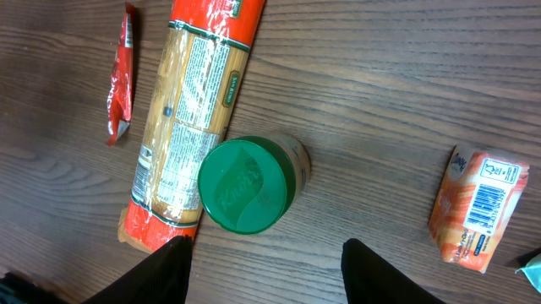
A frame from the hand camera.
> Measured horizontally, which side edge of the photo is a longer distance from the barcode located at x=487, y=206: left or right?
Left
> Suppose the long orange package located at x=485, y=178 moved straight down the image without any sideways drift. Would it end up in the right half of the frame?
Yes
> In normalised coordinates running from -1 at the right edge to +1 at the left edge, is the barcode located at x=487, y=206's horizontal coordinate negative or positive?
Negative
